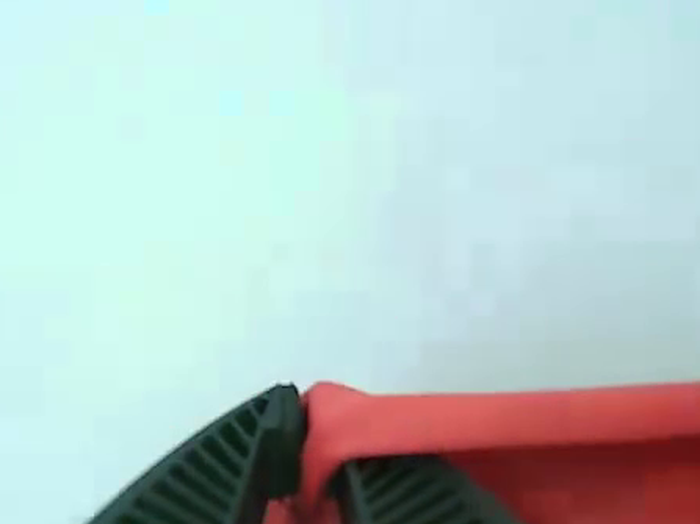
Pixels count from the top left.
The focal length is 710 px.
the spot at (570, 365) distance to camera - 29.9 cm
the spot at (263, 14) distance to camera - 29.1 cm
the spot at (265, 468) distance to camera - 11.6 cm
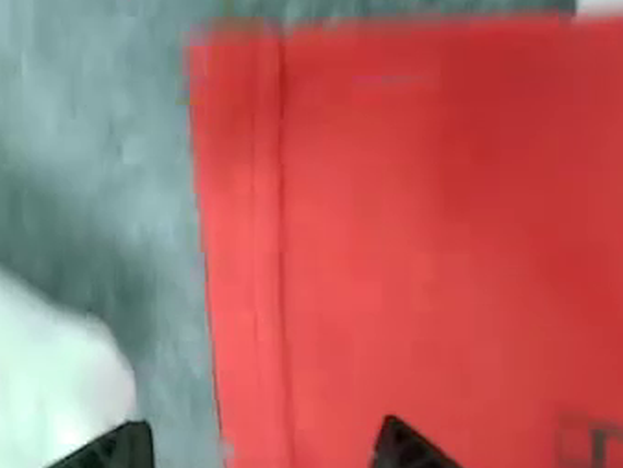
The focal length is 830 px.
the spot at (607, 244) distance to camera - 19.6 cm
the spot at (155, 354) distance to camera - 19.2 cm
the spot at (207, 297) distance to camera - 19.1 cm
